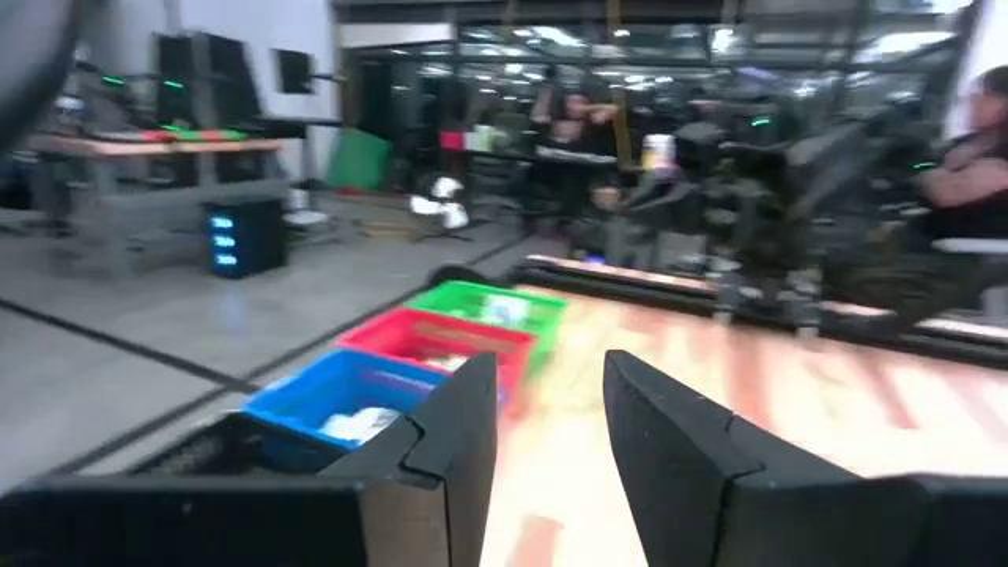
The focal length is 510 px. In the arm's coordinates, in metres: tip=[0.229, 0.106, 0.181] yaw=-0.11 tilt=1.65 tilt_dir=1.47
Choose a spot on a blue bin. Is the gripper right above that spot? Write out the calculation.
Blue bin: pixel (355, 380)
Where the gripper would land: below the image
Gap right in the image ≈ -0.142 m
Gap up in the image ≈ 0.299 m
Image right, in the arm's axes = (cos(yaw), sin(yaw)) = (cos(-0.11), sin(-0.11)) = (0.994, -0.110)
Image up, in the arm's axes = (-sin(yaw), cos(yaw)) = (0.110, 0.994)
Move = gap right · image right + gap up · image up = -0.142 · (0.994, -0.110) + 0.299 · (0.110, 0.994) = (-0.108, 0.313) m
New position = tip + move = (0.229, 0.106) + (-0.108, 0.313) = (0.121, 0.419) m
Length of the move = √((-0.108)² + 0.313²) = 0.331 m
Lined up (within 0.02 m)? 0.331 ≥ 0.02, so no
